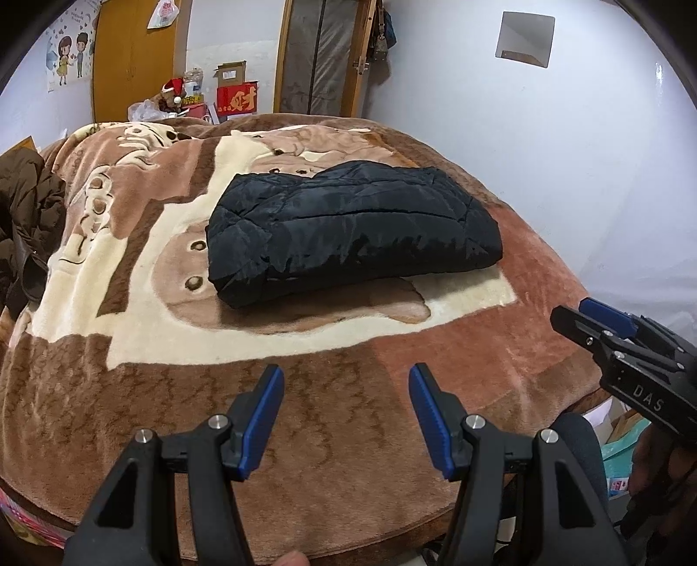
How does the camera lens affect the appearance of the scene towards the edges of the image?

Wide-angle distortion with darkened corners

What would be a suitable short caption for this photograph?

Grippers facing a bed with folded clothing

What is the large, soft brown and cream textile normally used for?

Keeping warm in bed

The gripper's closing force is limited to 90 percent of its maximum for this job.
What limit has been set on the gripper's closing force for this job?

The closing force is limited to 90 percent of its maximum.

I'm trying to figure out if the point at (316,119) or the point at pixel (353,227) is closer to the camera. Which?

point at pixel (353,227)

